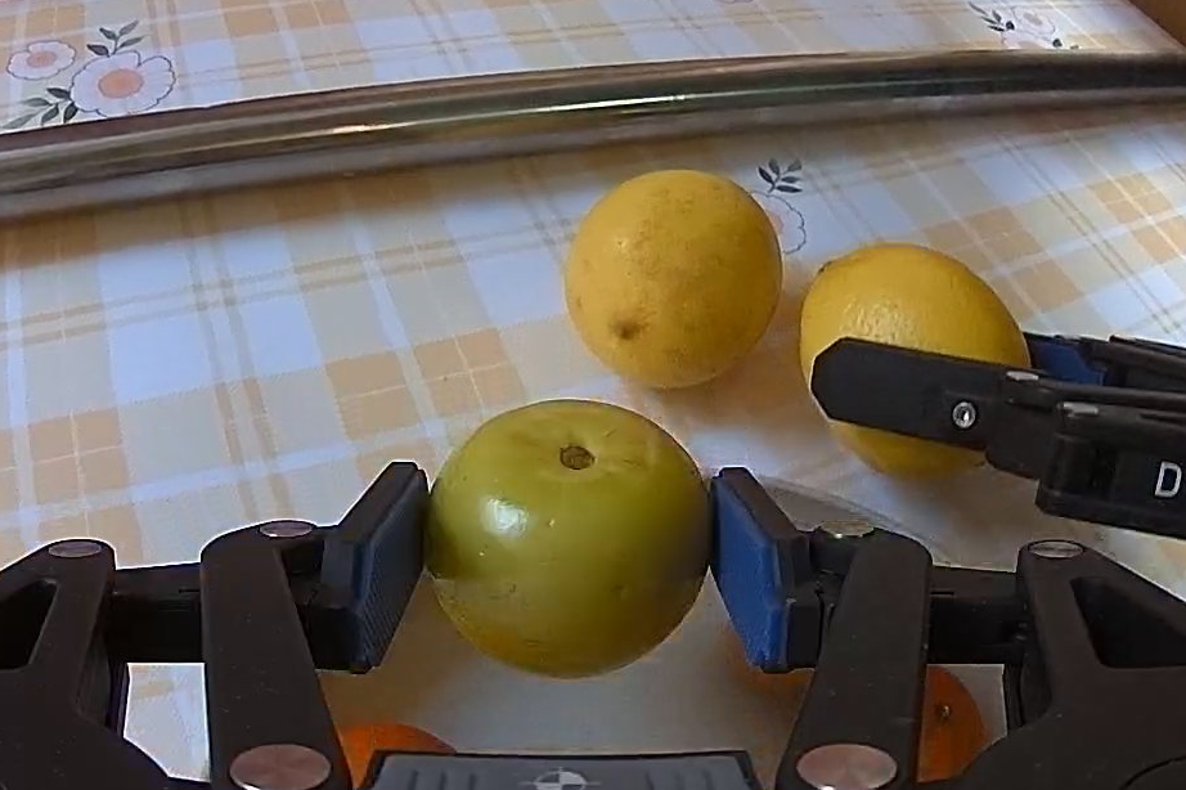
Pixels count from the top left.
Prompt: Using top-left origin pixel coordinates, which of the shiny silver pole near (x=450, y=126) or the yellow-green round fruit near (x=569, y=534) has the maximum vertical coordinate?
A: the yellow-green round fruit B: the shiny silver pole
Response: A

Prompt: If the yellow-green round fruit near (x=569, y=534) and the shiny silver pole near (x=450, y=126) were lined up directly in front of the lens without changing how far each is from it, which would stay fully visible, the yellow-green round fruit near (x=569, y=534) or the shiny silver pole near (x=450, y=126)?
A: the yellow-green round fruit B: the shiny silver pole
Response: A

